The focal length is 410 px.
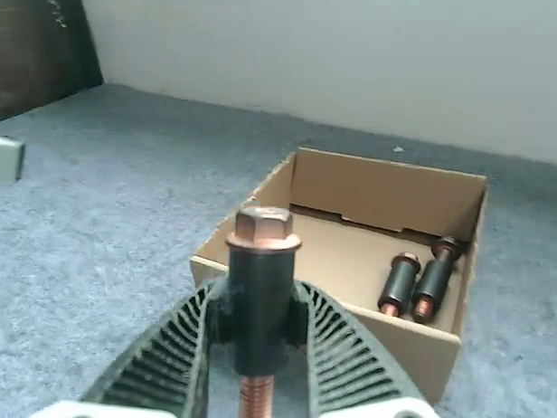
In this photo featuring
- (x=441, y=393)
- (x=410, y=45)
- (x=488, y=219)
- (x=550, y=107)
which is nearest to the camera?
(x=441, y=393)

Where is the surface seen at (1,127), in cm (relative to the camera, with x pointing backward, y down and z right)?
(-59.2, -11.7, -39.7)

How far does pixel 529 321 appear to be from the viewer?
246 mm

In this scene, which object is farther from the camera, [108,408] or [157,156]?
[157,156]

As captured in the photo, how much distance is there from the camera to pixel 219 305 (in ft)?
0.366

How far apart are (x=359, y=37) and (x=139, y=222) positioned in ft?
0.979

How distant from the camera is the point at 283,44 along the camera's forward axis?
1.626 ft

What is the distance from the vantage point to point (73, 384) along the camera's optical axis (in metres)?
0.237

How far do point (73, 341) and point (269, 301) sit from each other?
0.206 meters

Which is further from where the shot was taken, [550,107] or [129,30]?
[129,30]

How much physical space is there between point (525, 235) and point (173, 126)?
42.2 cm

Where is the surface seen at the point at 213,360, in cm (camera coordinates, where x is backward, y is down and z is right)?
(-24.1, 8.9, -3.8)

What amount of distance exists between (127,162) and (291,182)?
218mm

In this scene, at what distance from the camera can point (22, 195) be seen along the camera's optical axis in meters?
0.421

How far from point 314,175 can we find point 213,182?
0.396 ft

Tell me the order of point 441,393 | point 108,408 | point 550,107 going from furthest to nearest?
point 550,107, point 441,393, point 108,408

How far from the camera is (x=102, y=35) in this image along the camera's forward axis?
2.177 feet

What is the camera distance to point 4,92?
1.995ft

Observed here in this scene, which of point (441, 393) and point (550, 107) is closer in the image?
point (441, 393)

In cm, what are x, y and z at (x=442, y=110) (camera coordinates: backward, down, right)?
(-43.1, -10.4, 17.4)

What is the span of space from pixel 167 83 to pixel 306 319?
59.8 cm

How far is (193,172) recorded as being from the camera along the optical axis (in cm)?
43.4

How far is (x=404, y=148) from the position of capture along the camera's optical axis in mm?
441
